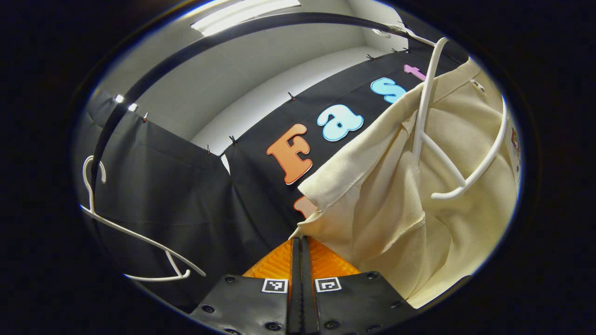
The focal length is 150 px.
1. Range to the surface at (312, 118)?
About 80.4 cm
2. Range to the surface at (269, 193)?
About 77.3 cm
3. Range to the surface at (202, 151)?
About 82.3 cm
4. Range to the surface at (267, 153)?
About 86.6 cm
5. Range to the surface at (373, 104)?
About 62.1 cm
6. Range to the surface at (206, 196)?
About 65.1 cm
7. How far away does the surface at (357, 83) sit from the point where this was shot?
About 72.6 cm
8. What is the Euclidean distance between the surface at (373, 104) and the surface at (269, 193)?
About 76.0 cm
